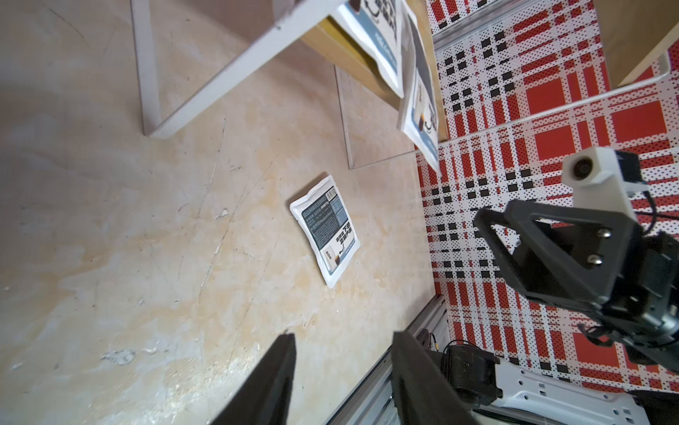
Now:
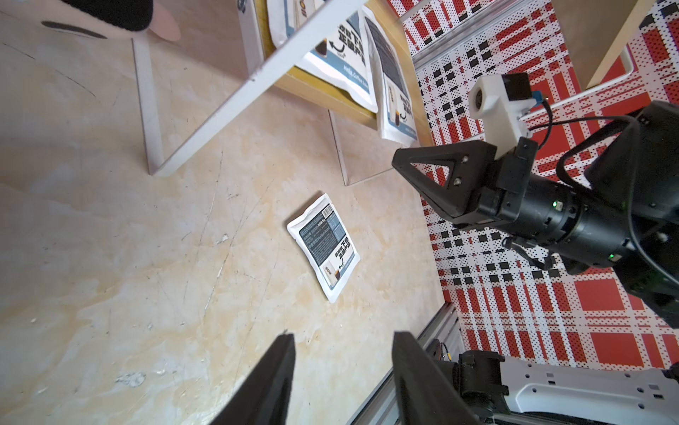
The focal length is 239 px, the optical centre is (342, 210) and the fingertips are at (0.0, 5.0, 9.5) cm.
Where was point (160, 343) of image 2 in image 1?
[152, 320]
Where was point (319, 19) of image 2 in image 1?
out of view
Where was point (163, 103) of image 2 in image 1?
[162, 56]
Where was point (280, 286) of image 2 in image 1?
[279, 268]
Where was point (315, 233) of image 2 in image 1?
[318, 215]
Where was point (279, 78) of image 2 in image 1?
[308, 30]
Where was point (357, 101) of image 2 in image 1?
[383, 77]
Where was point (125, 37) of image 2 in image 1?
out of view
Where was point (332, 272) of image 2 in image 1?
[332, 257]
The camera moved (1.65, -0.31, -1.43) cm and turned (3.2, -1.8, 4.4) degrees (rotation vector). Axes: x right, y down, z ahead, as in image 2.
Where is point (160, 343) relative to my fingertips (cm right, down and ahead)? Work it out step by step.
Match in image 1: (152, 320)
Lens distortion: small
Corrected for the turn = (152, 320) rotated by (-3.2, 1.8, -4.4) degrees = (168, 348)
Disparity in x = 168 - 160 = 8 px, too small to triangulate
Depth by eye ≈ 18.5 cm
Right of the camera ≈ -14.2 cm
Down from the camera ≈ 9.7 cm
Offset = (right, down, depth) - fingertips = (-14.2, 9.7, 18.5) - (0.0, 5.0, 9.5) = (-14.2, 4.7, 9.0) cm
Between the fingers? no
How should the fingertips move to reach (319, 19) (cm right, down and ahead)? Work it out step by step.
Match in image 1: out of view, so can't triangulate
Depth by eye ≈ 9.5 cm
Right of the camera ≈ -0.9 cm
Down from the camera ≈ -7.1 cm
Offset = (right, down, depth) - fingertips = (-0.9, -7.1, 9.5) - (0.0, 5.0, 9.5) = (-0.9, -12.1, 0.0) cm
Between the fingers? no
